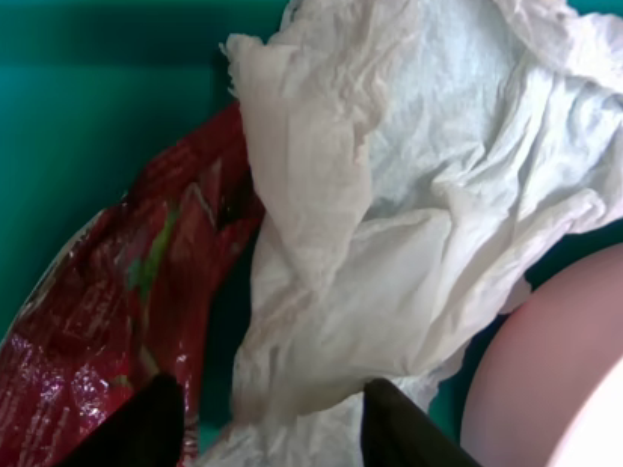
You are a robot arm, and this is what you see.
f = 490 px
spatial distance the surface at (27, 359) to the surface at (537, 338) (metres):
0.10
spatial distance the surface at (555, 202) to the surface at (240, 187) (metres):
0.06
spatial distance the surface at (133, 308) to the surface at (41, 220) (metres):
0.03
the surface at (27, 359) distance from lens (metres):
0.10
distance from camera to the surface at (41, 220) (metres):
0.11
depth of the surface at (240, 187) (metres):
0.10
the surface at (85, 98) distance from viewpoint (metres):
0.11
